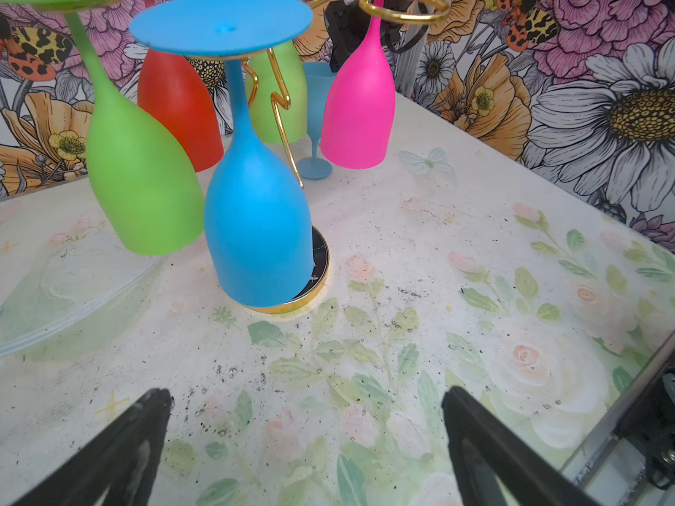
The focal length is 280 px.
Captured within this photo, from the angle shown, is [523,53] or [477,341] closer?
[477,341]

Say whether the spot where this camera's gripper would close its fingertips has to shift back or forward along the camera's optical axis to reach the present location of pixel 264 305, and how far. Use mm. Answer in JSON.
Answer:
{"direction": "forward", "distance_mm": 120}

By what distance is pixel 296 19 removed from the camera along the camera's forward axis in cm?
11.5

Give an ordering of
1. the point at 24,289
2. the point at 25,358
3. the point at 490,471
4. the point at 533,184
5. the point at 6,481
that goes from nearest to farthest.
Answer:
the point at 490,471 → the point at 6,481 → the point at 25,358 → the point at 24,289 → the point at 533,184

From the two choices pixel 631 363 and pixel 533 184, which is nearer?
pixel 631 363

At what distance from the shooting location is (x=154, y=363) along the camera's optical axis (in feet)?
1.03

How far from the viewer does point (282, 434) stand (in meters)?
0.29

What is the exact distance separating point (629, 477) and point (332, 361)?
0.30 metres

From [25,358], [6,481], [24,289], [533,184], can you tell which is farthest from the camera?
[533,184]

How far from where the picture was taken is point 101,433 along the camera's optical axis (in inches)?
2.62

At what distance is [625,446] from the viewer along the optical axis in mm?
332

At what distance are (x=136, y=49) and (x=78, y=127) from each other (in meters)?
0.17

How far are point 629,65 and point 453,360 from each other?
56.4cm

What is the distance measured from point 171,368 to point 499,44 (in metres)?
0.85

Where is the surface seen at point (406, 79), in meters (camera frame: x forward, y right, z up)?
(0.851, 0.198, 0.480)

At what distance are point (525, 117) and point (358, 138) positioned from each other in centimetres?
55.6

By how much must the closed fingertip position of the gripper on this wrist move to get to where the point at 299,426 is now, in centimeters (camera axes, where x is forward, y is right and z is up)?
(20.3, -3.0, -12.0)

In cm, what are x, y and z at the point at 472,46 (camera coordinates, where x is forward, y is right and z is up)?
(69.8, 31.4, 45.8)

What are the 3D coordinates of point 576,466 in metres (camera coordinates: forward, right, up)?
(0.315, 0.231, -0.195)

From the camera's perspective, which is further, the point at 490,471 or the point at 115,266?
the point at 115,266

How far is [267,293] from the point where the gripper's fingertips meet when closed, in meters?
0.12

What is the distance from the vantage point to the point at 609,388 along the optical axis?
36.6 cm

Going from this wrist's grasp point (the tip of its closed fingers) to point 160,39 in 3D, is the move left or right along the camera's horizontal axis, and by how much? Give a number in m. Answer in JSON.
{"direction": "left", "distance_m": 0.055}

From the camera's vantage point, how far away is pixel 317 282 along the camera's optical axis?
38.3 cm

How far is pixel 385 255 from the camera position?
449 millimetres

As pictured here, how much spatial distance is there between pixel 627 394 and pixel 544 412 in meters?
0.11

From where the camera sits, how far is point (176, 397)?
0.30m
